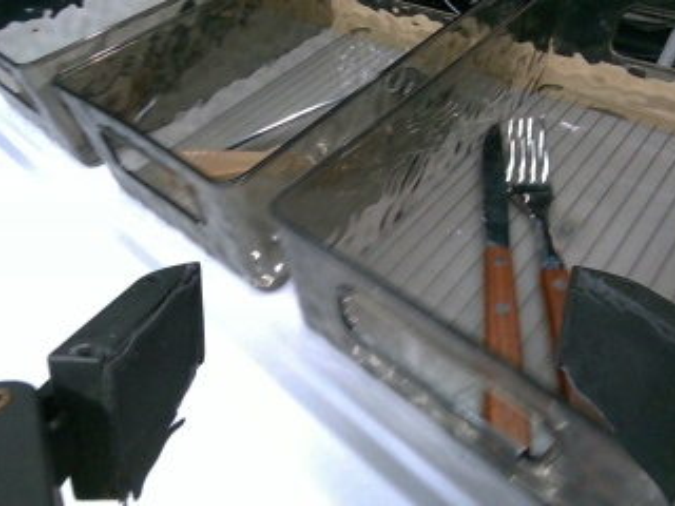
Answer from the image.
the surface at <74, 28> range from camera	40 centimetres.
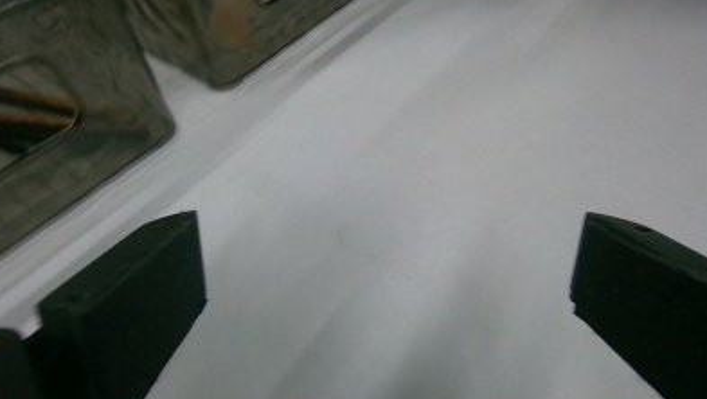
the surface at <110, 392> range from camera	6 centimetres.
